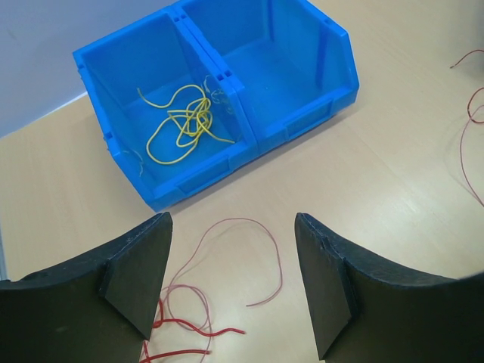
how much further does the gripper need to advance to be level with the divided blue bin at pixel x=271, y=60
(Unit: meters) around 0.387 m
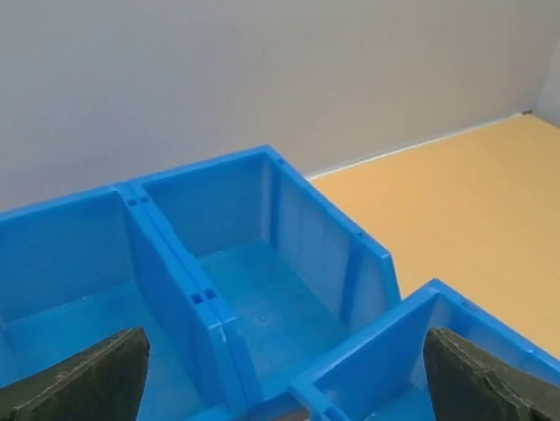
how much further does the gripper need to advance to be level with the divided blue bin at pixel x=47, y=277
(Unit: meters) around 0.221 m
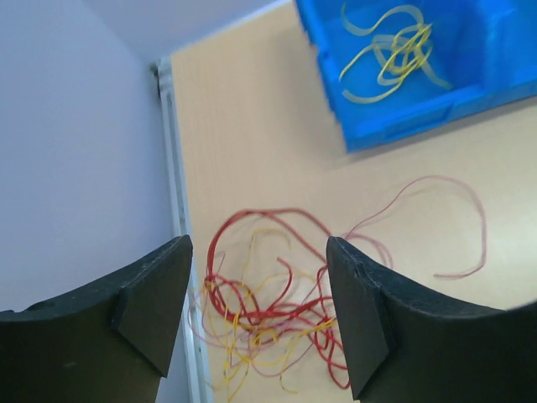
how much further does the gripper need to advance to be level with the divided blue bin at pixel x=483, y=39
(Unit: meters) around 0.218 m
